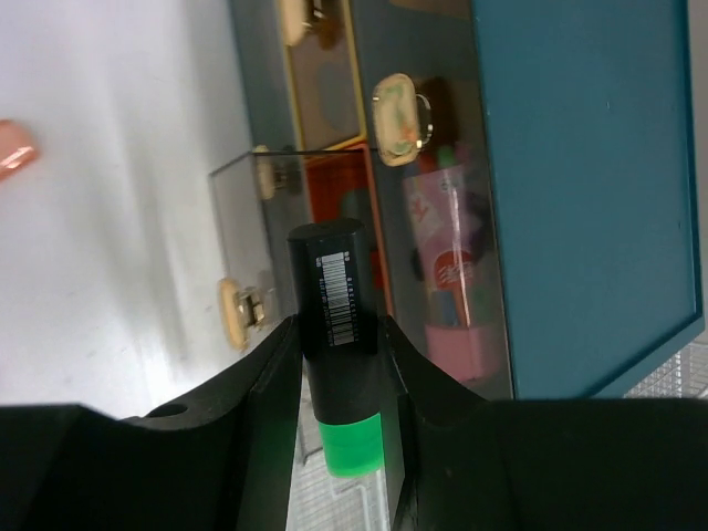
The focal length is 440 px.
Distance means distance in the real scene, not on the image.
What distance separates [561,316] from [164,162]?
0.283 metres

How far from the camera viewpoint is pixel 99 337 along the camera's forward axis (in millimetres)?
297

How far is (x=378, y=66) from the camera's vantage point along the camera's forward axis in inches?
8.64

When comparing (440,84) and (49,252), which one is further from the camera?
(49,252)

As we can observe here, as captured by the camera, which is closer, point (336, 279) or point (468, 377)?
point (336, 279)

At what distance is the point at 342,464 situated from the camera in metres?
0.148

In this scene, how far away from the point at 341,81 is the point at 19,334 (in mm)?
252

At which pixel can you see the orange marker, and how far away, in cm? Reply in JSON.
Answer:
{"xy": [9, 152], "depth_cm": 25.7}

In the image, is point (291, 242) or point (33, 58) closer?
point (291, 242)

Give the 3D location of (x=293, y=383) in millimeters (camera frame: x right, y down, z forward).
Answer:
(-16, 29, 112)

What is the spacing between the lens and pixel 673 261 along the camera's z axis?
290 millimetres

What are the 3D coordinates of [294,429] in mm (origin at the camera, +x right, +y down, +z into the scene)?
(-16, 42, 114)

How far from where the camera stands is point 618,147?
244 millimetres

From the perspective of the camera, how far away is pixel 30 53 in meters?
0.273

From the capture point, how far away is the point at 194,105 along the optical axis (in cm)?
33.2

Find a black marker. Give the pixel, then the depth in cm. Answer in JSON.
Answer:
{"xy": [332, 282], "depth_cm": 12.9}

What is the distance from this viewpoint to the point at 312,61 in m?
0.262

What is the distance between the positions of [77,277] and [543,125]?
0.970ft

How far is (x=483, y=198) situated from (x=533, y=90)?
0.056 meters
